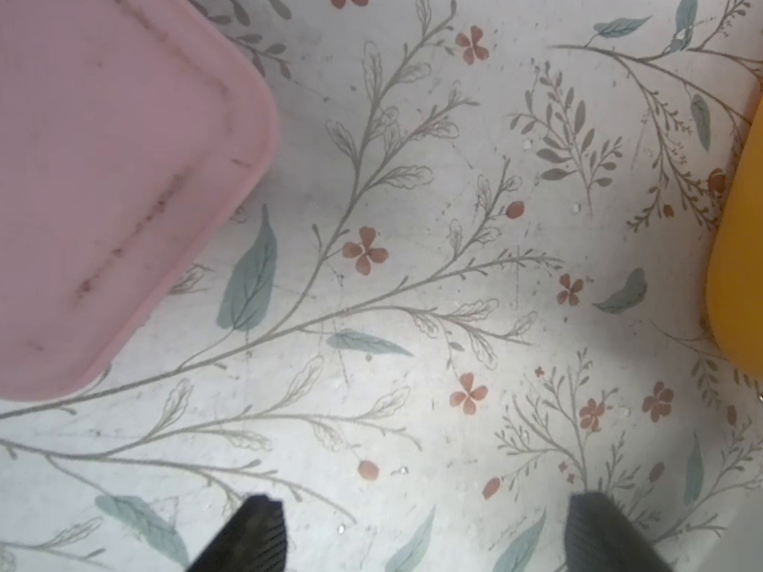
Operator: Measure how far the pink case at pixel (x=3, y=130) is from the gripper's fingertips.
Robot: 4.3 inches.
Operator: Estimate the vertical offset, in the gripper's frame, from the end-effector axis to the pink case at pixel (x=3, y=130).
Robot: 2.5 inches up.
